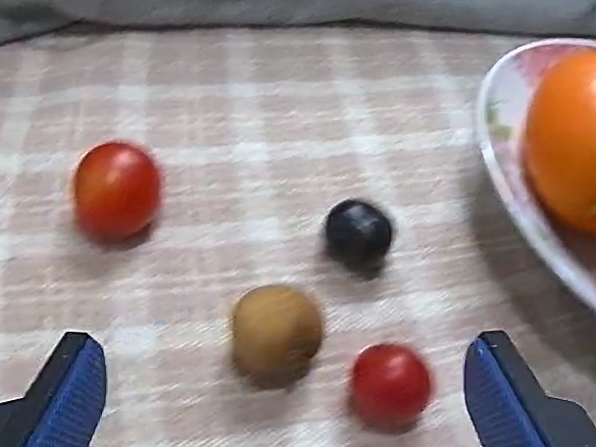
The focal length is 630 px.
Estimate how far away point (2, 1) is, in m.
0.262
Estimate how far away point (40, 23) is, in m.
0.277
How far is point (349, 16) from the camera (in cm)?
31.5
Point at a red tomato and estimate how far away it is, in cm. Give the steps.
Pixel: (119, 178)
Edges: (116, 141), (116, 241)
Size in pixels = 241 - 141 = 100 px
True size ≈ 3.3 cm
Depth = focal length * true size / size in pixels = 630 * 3.3 / 100 = 20.8 cm
